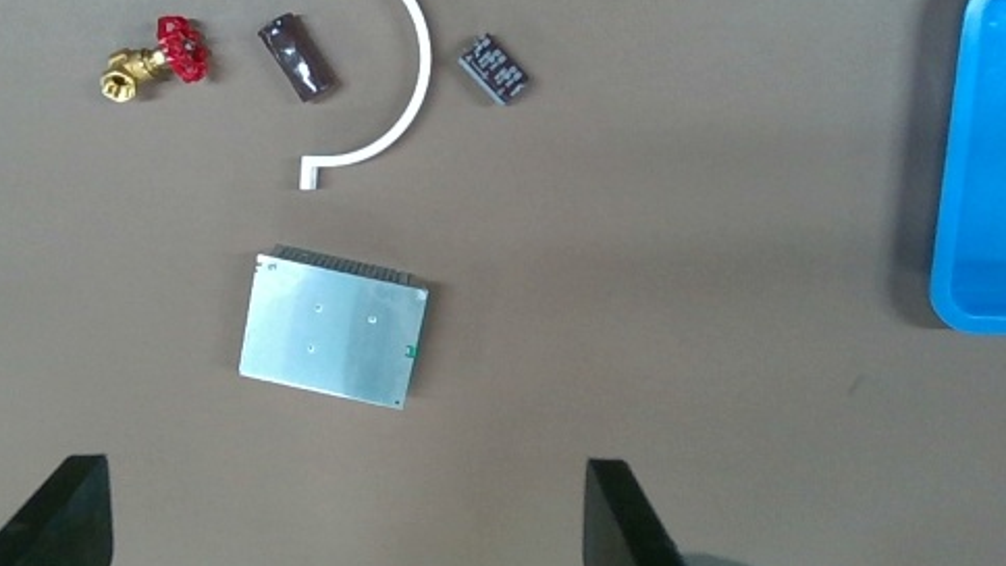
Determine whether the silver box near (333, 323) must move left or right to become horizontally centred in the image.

right

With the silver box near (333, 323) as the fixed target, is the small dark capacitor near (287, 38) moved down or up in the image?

down

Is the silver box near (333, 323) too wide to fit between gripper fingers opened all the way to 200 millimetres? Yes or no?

No.

